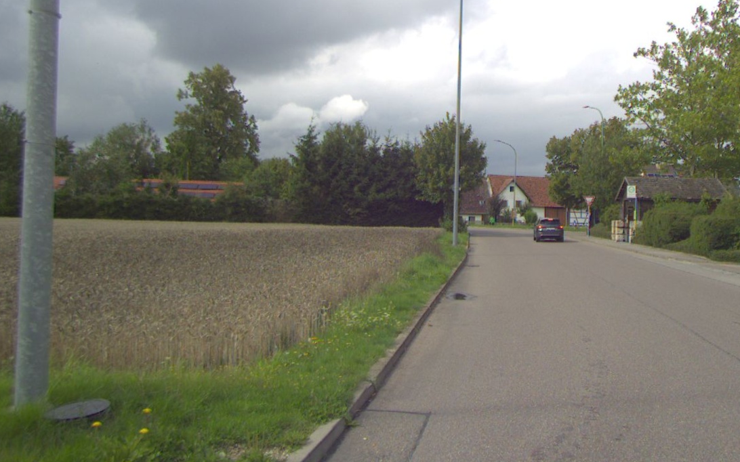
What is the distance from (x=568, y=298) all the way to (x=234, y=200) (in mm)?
48538

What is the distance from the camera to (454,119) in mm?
55887

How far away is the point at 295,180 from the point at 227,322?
49.6 m

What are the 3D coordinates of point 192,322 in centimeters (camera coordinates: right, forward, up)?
(-181, 706, -89)

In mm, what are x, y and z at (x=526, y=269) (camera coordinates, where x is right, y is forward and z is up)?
(4456, 18700, -1038)

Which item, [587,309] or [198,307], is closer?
[198,307]

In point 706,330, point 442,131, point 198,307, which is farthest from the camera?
point 442,131

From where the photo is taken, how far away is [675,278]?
16.0m

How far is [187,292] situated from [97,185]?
54874 mm

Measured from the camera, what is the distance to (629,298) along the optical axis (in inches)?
481

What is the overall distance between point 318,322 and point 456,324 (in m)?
1.98

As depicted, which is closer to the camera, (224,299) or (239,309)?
(239,309)

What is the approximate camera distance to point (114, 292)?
29.8 feet

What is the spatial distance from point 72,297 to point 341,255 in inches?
257

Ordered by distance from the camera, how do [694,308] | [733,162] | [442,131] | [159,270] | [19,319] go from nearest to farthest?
[19,319], [694,308], [159,270], [733,162], [442,131]

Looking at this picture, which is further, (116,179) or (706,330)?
(116,179)

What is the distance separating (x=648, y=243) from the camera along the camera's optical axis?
31030 millimetres

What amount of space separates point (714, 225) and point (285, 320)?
2061cm

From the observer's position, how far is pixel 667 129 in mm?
42770

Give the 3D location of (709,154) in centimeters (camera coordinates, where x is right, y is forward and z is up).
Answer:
(2217, 4176, 479)

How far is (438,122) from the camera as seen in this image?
180 ft

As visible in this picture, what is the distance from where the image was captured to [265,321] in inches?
326

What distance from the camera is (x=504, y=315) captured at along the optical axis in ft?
33.1
